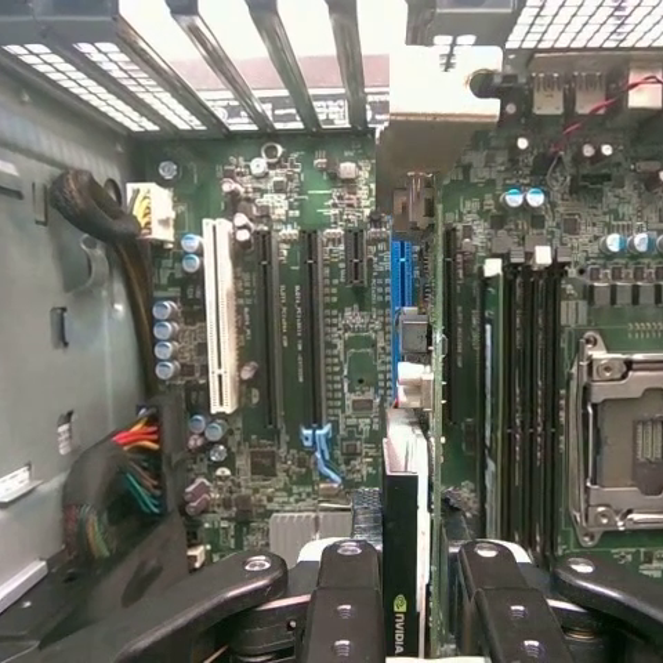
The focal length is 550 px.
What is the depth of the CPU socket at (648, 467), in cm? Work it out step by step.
Physical span ≈ 8.5 cm
Endpoints: (647, 352), (650, 530)
Span in pixels = √((650 − 647)² + (530 − 352)²) = 178 px
Distance = focal length × physical span ÷ span in pixels = 550 × 8.5 ÷ 178 = 26.3 cm
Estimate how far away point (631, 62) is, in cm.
21.5
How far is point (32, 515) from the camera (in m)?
0.18
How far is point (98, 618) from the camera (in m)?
0.17
